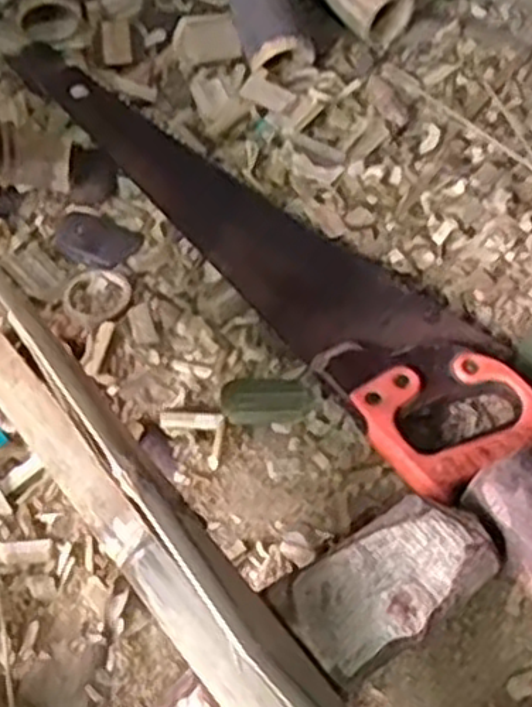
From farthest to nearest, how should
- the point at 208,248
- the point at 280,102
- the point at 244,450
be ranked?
1. the point at 280,102
2. the point at 208,248
3. the point at 244,450

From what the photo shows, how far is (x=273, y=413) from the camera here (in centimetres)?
65.3

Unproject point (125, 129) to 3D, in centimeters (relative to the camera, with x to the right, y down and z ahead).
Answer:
(-11.7, -18.4, 77.6)

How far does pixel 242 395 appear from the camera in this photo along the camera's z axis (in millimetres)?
657

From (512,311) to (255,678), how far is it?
363 mm

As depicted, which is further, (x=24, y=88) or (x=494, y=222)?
(x=24, y=88)

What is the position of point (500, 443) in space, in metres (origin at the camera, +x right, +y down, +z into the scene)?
(0.159, 0.062, 0.611)

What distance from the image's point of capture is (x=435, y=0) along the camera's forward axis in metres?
0.875

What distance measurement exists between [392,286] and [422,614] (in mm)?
271

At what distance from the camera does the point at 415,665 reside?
56.2cm

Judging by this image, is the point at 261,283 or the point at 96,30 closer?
the point at 261,283

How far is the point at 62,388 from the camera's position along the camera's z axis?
52.6 centimetres

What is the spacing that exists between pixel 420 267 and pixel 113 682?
39.0cm

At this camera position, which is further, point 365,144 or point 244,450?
point 365,144

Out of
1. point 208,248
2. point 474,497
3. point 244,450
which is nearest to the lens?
point 474,497

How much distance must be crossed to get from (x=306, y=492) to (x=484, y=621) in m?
0.147

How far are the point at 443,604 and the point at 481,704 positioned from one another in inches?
3.12

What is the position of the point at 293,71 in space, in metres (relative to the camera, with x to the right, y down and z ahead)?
(0.024, -0.243, 0.816)

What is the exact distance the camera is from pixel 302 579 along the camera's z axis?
0.540 m

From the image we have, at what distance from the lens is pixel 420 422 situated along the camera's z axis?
653 mm

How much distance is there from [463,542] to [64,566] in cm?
26.1

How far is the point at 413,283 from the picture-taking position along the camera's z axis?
717 mm

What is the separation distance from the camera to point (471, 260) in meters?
0.721
